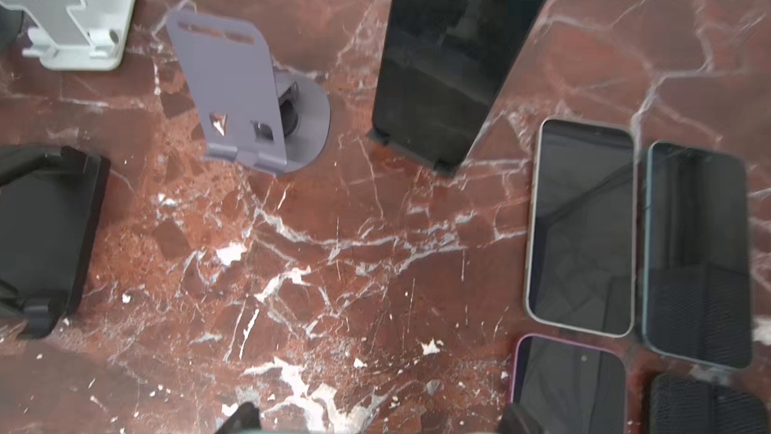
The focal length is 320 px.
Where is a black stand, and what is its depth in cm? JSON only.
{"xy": [32, 232], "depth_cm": 22.9}
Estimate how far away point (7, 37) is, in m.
0.28
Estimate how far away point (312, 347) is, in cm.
21.7
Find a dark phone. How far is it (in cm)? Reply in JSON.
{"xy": [466, 3], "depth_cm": 15.2}
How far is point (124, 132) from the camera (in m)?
0.26
